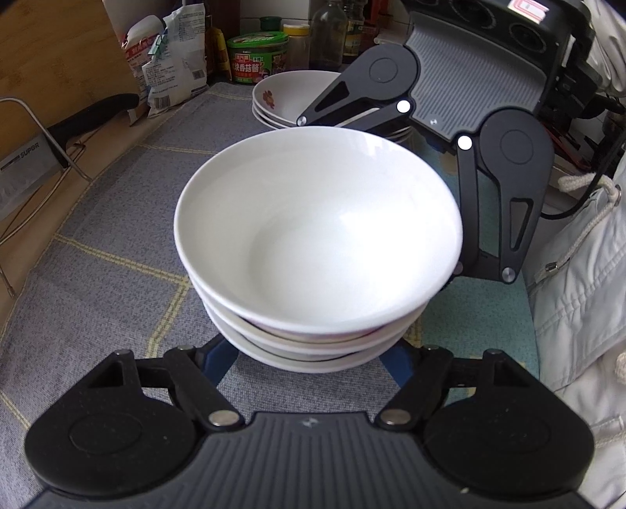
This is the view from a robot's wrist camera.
the spot at 461,325 further than 0.09 metres from cam
Return a boolean.
True

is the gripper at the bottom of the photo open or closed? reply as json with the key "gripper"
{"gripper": "open"}

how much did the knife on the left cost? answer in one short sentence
i can't tell what the knife cost from a photo.

how far the spot at 461,325 from the deep plain bowl at 317,235
[metres] Reply in plain English.
About 0.123 metres, straight-line.

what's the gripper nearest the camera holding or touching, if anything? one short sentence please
it's at the stack of white bowls, but i can't tell for sure whether it's touching them.

The green-lidded tub at 256,58 and the deep plain bowl at 317,235: which of them is farther from the lens? Reply in plain English.
My answer is the green-lidded tub.

